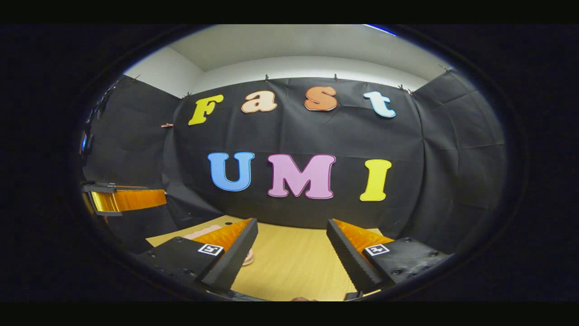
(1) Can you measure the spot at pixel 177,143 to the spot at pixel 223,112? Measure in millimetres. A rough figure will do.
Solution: 397
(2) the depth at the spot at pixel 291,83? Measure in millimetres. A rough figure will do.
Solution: 649
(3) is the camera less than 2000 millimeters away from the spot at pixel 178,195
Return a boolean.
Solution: true
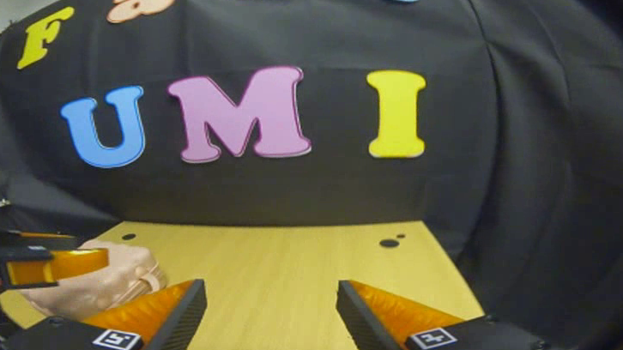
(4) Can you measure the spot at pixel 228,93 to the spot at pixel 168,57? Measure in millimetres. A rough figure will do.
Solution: 204
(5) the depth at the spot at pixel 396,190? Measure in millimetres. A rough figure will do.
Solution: 717
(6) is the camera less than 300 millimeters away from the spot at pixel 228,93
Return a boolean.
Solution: false
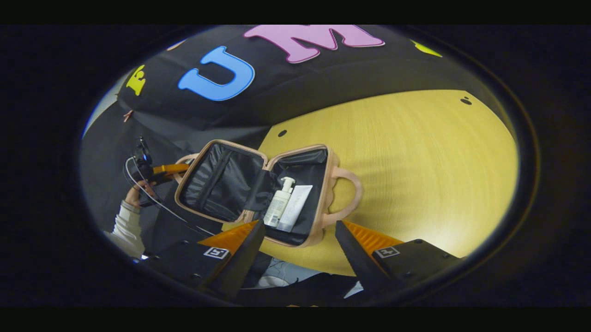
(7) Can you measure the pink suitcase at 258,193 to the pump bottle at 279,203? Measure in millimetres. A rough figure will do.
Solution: 73
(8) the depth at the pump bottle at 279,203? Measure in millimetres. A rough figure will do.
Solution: 386
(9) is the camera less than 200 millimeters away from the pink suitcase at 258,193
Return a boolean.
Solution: false
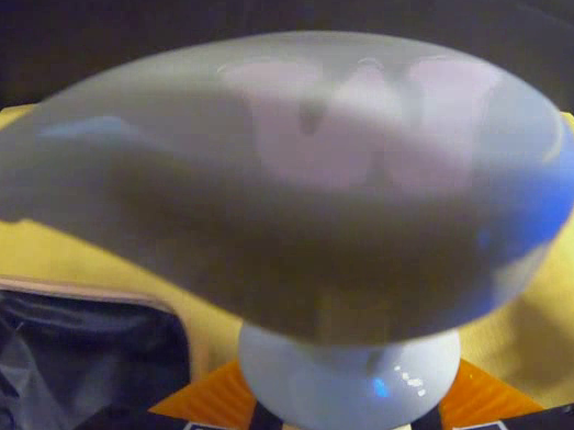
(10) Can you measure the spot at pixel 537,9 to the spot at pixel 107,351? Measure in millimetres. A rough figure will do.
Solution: 637
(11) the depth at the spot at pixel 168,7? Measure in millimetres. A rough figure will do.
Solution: 319
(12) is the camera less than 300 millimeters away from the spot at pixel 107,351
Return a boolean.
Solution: true
